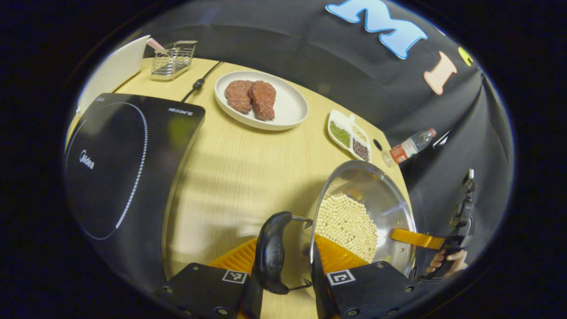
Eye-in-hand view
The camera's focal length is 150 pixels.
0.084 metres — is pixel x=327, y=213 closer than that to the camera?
No
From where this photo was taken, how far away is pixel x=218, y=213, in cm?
Depth: 16.3 centimetres.
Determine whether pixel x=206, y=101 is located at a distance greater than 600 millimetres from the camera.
No
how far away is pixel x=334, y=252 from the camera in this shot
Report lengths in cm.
Maybe 9.2 centimetres.
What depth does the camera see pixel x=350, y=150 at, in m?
About 0.338 metres.
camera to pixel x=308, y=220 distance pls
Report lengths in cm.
Estimated at 12.6 centimetres.
